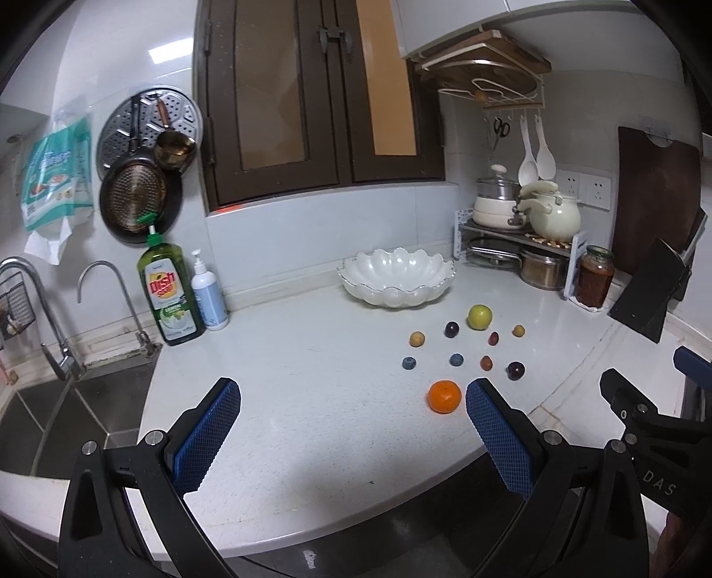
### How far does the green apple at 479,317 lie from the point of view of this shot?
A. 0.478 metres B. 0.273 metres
A

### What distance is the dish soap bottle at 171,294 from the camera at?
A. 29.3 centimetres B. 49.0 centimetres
B

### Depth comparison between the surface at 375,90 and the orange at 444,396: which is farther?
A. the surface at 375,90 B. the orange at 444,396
A

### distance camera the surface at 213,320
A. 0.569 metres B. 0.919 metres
A

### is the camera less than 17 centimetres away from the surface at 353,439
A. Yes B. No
B

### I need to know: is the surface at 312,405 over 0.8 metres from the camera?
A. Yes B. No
B

